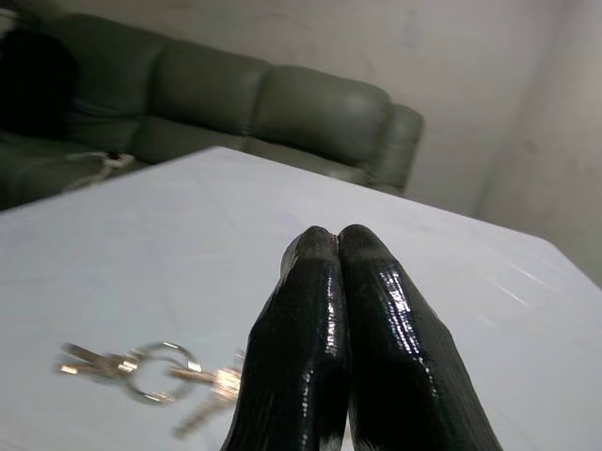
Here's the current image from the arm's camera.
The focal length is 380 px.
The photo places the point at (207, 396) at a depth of 23.8 centimeters.
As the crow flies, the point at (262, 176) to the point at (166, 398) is 64.4 centimeters.
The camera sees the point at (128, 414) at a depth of 21.4 centimeters.
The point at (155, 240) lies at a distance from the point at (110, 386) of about 19.9 centimeters.
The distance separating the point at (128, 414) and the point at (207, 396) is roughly 4.5 centimeters.
